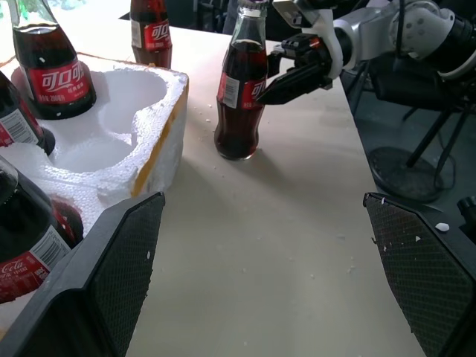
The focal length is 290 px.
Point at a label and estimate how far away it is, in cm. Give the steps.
Location: (63, 85)
Edge pixels: (56, 68), (64, 104)
Span in the image = sqrt((64 - 56)^2 + (104 - 68)^2) = 37 px
Physical span: about 3.0 cm
Distance = focal length * physical span / span in the image = 290 * 3.0 / 37 = 23.5 cm
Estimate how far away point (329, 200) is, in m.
0.327
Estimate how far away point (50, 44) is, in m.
0.234
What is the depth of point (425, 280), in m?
0.070
